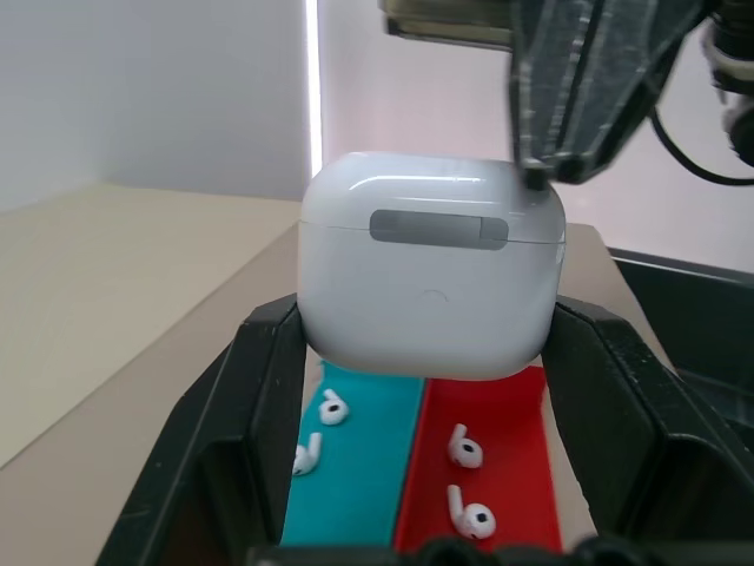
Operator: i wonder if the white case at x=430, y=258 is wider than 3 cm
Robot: yes
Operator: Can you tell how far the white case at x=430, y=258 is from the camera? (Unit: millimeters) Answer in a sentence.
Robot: Relative to the camera, the white case at x=430, y=258 sits at a depth of 84 mm.
